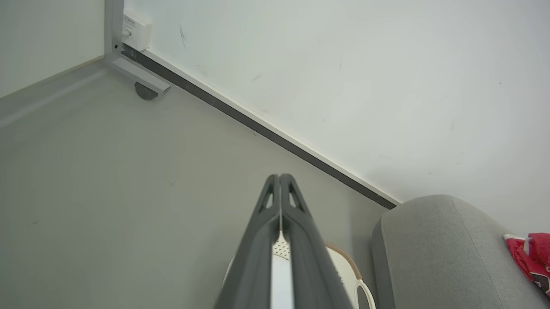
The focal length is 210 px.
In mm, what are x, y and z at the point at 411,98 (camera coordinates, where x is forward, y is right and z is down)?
(656, 436, -210)

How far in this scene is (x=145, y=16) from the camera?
63.9 cm

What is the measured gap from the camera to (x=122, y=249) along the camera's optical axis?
0.408 m

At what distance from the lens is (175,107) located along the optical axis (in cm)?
71.1

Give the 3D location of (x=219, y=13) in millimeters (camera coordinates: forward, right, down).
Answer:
(603, -163, -445)

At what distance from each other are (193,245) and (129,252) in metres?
0.126

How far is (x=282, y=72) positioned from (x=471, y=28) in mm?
521

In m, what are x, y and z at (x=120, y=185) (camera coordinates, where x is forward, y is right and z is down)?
(0.479, -0.362, 0.050)

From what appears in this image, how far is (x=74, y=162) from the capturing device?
456mm

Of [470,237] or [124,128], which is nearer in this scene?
[470,237]

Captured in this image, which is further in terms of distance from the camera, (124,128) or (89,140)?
(124,128)

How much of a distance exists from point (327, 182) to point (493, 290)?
572 millimetres

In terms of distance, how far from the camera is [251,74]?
70.8 cm

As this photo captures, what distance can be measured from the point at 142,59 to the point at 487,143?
1.242 m

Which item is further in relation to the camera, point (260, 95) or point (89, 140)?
point (260, 95)

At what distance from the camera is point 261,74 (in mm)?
699

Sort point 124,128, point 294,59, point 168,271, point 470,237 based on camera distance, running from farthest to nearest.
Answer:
1. point 294,59
2. point 124,128
3. point 470,237
4. point 168,271

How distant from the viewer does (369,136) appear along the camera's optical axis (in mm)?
773

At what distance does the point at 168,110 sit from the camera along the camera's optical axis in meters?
0.685

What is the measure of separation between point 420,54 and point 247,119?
0.587 metres

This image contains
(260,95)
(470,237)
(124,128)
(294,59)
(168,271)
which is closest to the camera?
(168,271)

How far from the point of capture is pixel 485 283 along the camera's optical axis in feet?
1.356

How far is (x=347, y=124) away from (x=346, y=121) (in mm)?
14
